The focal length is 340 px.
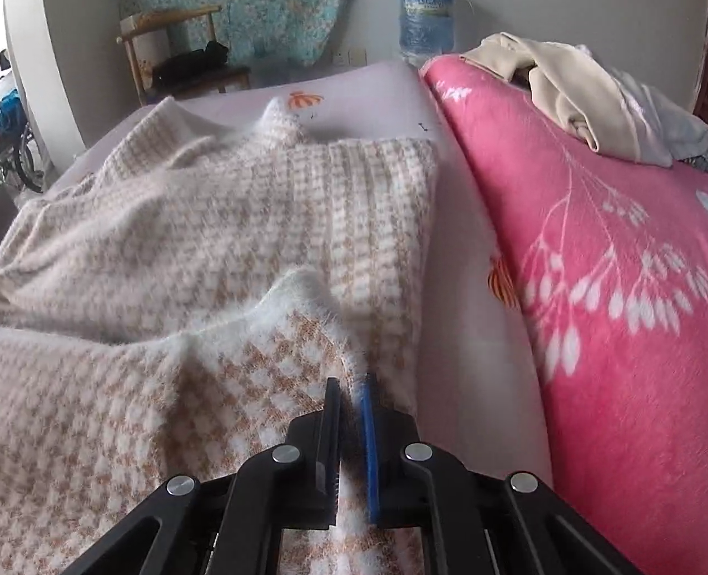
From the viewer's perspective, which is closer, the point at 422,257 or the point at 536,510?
the point at 536,510

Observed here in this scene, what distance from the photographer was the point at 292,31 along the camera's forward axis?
134.4cm

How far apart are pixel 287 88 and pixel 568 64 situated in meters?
0.45

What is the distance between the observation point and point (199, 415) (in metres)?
0.11

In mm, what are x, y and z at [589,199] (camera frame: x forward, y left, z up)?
(212, -180, 70)

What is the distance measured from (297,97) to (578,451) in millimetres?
548

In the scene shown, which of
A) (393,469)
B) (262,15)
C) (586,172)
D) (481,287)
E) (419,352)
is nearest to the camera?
(393,469)

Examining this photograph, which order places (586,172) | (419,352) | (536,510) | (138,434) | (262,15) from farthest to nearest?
(262,15)
(586,172)
(419,352)
(138,434)
(536,510)

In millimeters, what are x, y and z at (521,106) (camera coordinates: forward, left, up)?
(329, -198, 216)

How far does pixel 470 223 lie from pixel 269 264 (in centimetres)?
13.2

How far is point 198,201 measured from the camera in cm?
21.3

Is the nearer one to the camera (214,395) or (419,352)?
(214,395)

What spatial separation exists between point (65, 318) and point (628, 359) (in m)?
0.32

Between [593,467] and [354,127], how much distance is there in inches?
14.19

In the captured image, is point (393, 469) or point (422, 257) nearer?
point (393, 469)

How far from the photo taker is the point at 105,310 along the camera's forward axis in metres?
0.16

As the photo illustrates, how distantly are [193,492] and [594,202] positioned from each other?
286 mm

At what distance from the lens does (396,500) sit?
6.4cm

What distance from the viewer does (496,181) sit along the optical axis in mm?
259

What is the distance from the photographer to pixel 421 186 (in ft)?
0.68

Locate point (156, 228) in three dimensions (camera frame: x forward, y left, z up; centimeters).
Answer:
(19.8, 13.0, 4.1)

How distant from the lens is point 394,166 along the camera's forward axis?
22.4 centimetres

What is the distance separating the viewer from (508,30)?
4.236 feet
